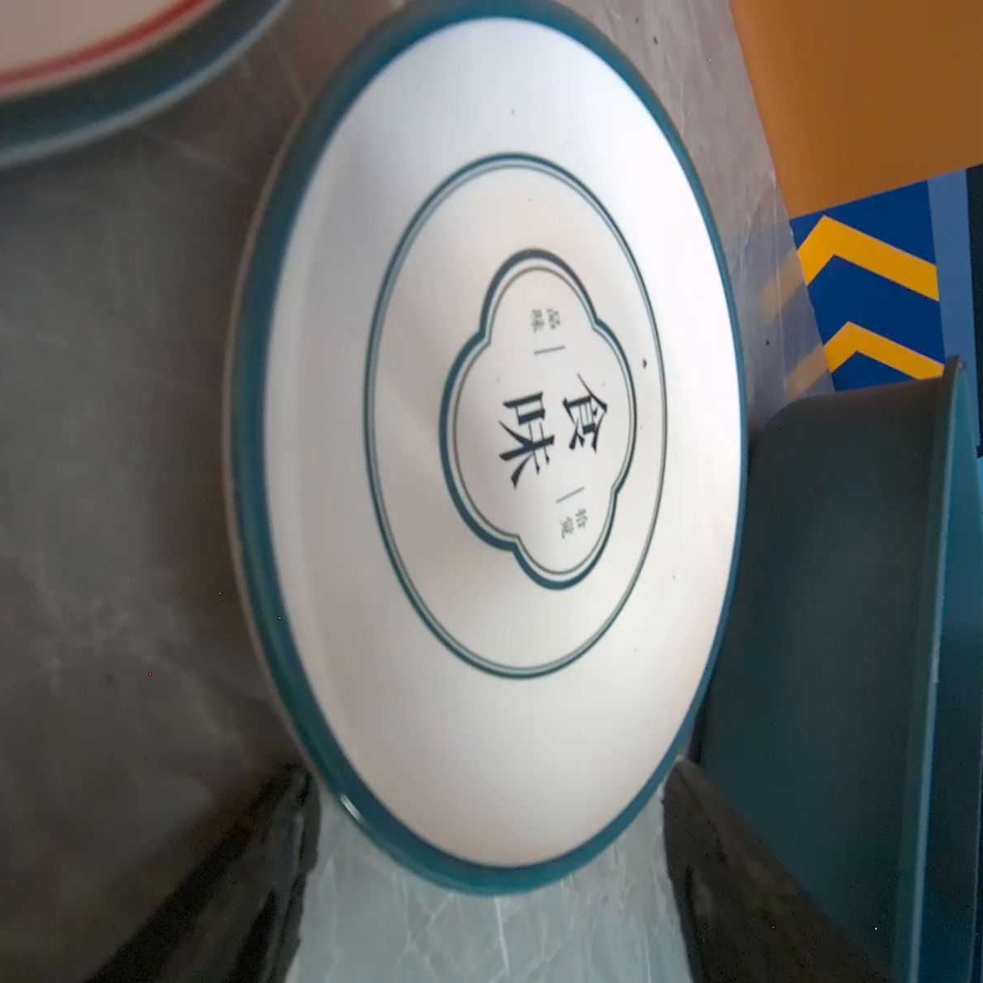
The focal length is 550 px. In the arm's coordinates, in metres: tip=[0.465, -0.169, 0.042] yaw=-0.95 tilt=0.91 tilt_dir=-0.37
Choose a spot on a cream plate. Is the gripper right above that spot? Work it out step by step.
Cream plate: at (483, 452)
Where the gripper would land: (432, 772)
Offset right in the image ≈ 0.024 m
Offset up in the image ≈ 0.057 m
Image right, in the arm's axes = (cos(yaw), sin(yaw)) = (cos(-0.95), sin(-0.95)) = (0.582, -0.813)
Image up, in the arm's axes = (-sin(yaw), cos(yaw)) = (0.813, 0.582)
Move = offset right * image right + offset up * image up = 0.024 * (0.582, -0.813) + 0.057 * (0.813, 0.582) = (0.060, 0.014) m
Target = tip + move = (0.465, -0.169) + (0.060, 0.014) = (0.525, -0.155) m
Length of the move = sqrt(0.060^2 + 0.014^2) = 0.062 m
Lined up (within 0.02 m)? 0.062 >= 0.02, so no
